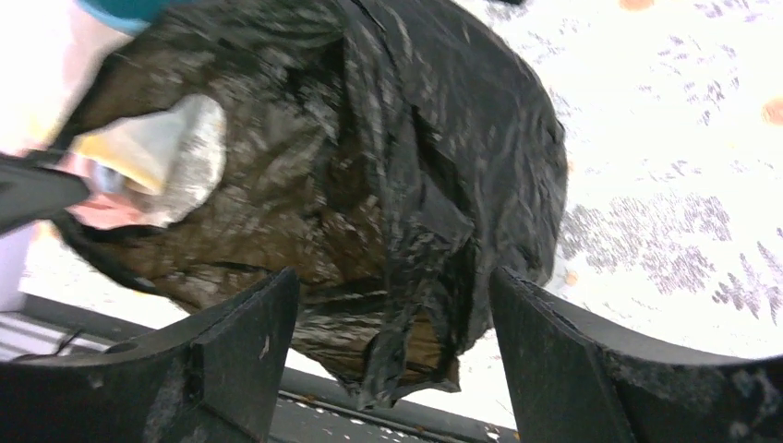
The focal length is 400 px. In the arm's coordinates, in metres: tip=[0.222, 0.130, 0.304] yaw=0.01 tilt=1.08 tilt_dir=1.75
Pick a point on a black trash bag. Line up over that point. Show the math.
Black trash bag: at (390, 191)
Going straight down, the gripper lands at: (483, 288)
Offset right in the picture ~ 0.000 m
Offset up in the picture ~ 0.031 m
Picture right, in the arm's axes = (cos(yaw), sin(yaw)) = (cos(0.01), sin(0.01)) = (1.000, 0.010)
Picture up, in the arm's axes = (-sin(yaw), cos(yaw)) = (-0.010, 1.000)
Move = offset right * picture right + offset up * picture up = 0.000 * (1.000, 0.010) + 0.031 * (-0.010, 1.000) = (0.000, 0.031) m
Target = tip + move = (0.222, 0.130) + (0.000, 0.031) = (0.222, 0.161) m
Length of the move = sqrt(0.000**2 + 0.031**2) = 0.031 m
Already lined up (within 0.02 m)? 0.031 >= 0.02, so no
